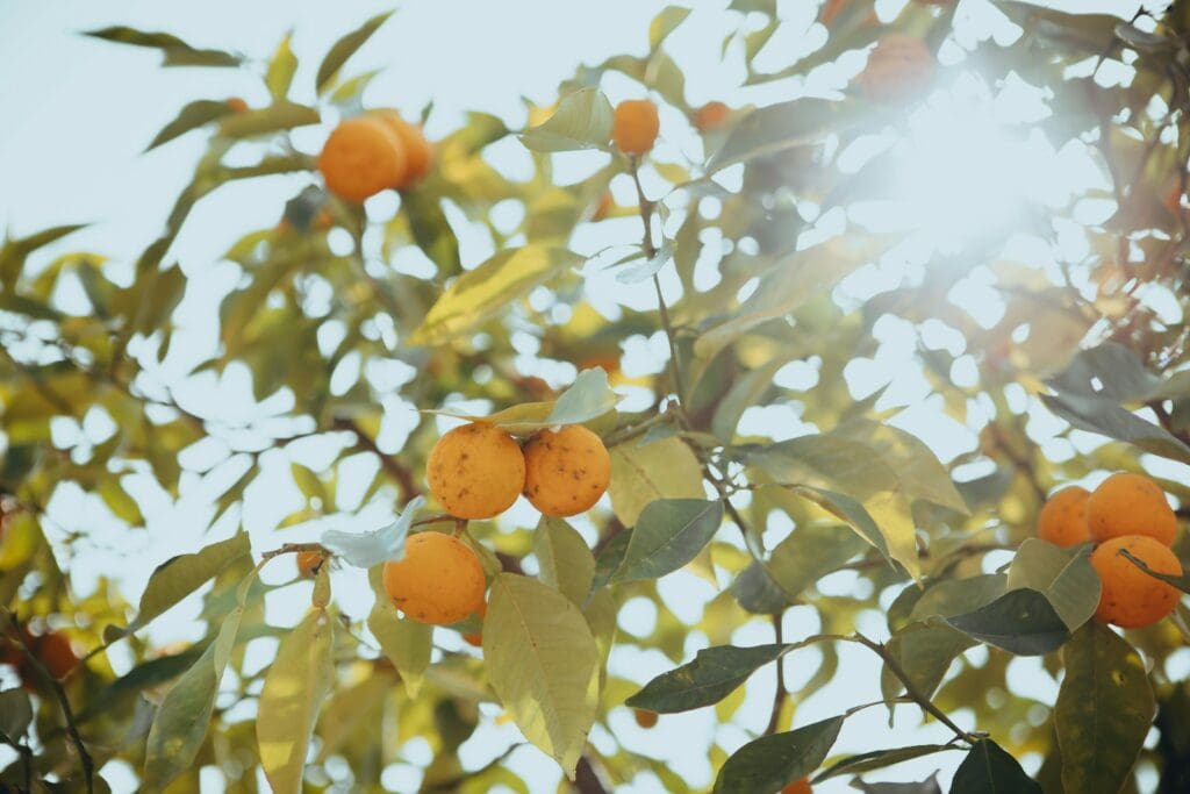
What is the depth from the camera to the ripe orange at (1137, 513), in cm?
164.7
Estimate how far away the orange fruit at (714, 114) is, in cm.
216.1
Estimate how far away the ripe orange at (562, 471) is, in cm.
157.7
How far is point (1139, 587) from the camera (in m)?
1.61
